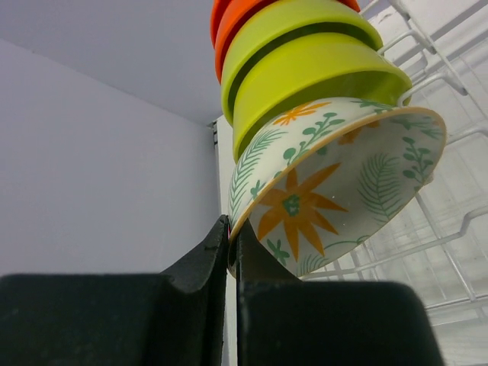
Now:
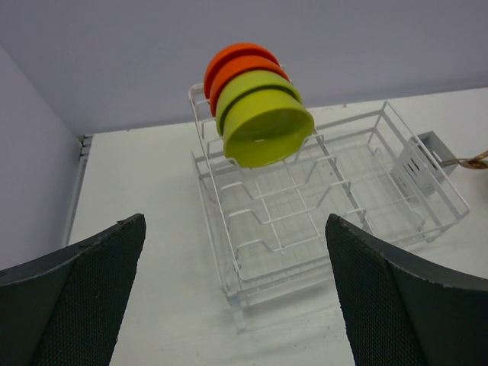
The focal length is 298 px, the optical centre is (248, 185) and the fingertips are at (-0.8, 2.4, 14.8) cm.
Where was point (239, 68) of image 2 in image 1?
[235, 15]
